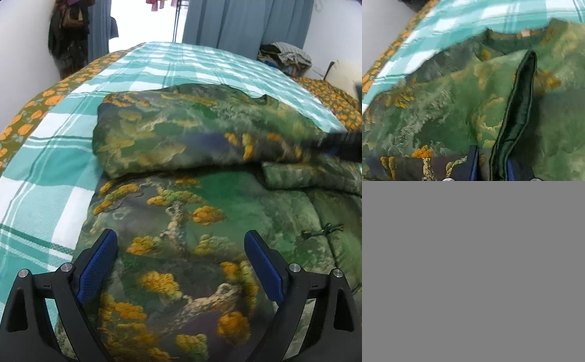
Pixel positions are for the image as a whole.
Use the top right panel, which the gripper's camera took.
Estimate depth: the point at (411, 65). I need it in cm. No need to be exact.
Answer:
41
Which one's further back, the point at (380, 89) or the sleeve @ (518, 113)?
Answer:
point at (380, 89)
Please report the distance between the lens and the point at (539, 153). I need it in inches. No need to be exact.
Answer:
5
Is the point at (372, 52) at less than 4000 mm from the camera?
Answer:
Yes
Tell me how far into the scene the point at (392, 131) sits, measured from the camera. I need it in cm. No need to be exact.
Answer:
21
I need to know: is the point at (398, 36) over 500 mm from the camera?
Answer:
Yes
